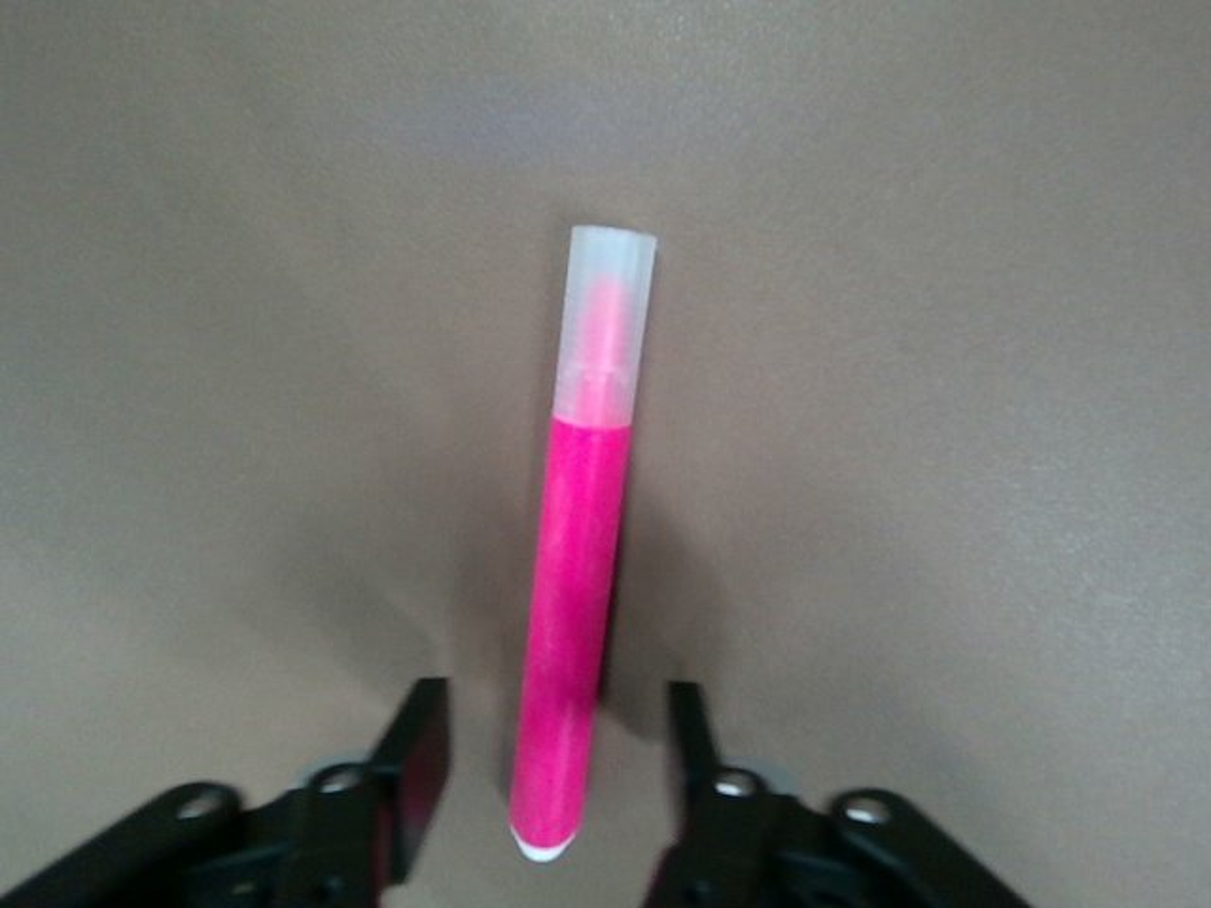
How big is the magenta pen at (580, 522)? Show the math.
Physical size ≈ 13.0 cm
Edge pixels: (541, 858), (615, 229)
Size in the image = sqrt((615 - 541)^2 + (858 - 229)^2) = 633 px
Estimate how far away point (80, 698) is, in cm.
17.2
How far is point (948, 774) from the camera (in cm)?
15.6
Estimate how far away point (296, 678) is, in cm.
16.5
